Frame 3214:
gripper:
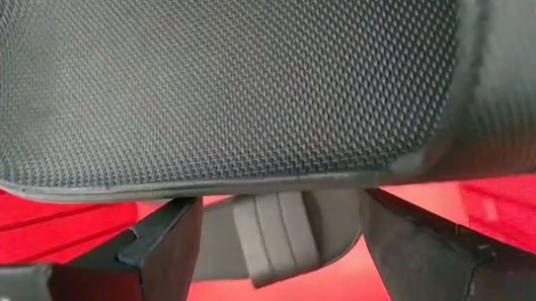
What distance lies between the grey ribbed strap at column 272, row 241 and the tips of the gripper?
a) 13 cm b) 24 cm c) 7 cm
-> b) 24 cm
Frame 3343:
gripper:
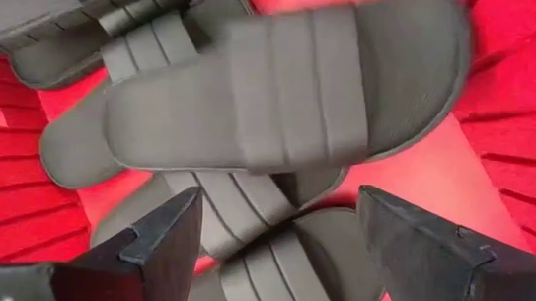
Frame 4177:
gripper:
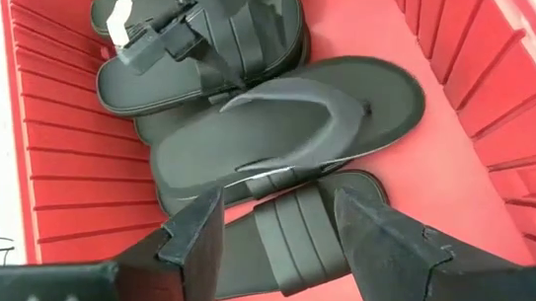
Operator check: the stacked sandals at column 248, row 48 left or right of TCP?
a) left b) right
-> a) left
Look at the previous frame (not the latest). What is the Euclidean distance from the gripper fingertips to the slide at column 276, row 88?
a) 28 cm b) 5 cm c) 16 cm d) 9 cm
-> d) 9 cm
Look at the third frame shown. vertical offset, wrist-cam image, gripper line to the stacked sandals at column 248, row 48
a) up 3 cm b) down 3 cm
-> a) up 3 cm
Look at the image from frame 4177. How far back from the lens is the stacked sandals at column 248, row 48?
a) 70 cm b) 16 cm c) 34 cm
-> c) 34 cm
